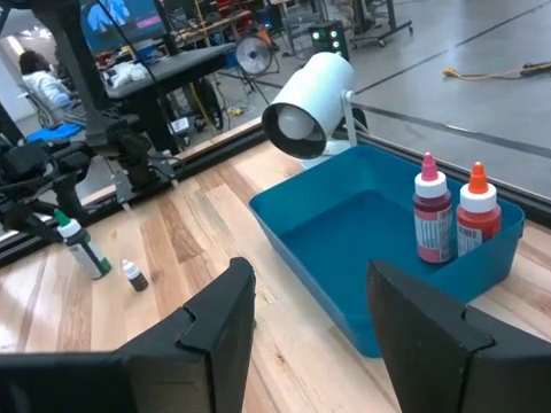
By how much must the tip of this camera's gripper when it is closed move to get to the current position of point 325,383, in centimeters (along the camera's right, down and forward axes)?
(3.2, 13.4, 21.1)

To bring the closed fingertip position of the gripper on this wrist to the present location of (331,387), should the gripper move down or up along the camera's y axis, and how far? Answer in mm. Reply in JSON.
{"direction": "down", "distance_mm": 135}

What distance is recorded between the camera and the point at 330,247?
0.470 meters

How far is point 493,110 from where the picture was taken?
104.54 inches

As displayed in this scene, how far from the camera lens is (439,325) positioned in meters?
0.067

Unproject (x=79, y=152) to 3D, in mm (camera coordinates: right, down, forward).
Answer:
(-309, -86, 589)

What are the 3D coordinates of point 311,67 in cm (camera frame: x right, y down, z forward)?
(5.7, -22.1, 59.4)

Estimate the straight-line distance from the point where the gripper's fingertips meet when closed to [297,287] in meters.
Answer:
0.327

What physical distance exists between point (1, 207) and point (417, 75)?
12.587 ft

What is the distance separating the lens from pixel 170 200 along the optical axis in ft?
2.394

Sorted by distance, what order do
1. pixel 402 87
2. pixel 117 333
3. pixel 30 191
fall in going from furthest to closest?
1. pixel 402 87
2. pixel 30 191
3. pixel 117 333

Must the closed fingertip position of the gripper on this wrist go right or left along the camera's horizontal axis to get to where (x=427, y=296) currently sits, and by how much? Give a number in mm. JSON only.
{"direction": "right", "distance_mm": 22}

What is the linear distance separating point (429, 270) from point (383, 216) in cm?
11.5

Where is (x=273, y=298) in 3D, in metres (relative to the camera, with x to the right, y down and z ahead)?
(-0.002, 0.104, 0.423)

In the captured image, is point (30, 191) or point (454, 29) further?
point (454, 29)

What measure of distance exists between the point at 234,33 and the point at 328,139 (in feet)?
15.468

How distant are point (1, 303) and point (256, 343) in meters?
0.477

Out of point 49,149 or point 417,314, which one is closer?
point 417,314

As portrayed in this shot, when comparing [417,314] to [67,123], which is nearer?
[417,314]

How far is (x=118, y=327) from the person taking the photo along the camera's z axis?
18.15 inches

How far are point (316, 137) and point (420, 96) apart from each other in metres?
2.995

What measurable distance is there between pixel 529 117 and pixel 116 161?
2657 mm

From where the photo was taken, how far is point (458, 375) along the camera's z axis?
0.062 meters

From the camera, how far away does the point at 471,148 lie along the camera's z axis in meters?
2.349

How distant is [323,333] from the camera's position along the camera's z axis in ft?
1.195

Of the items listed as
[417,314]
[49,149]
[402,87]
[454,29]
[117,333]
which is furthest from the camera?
[454,29]

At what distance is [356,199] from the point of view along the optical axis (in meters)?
0.539
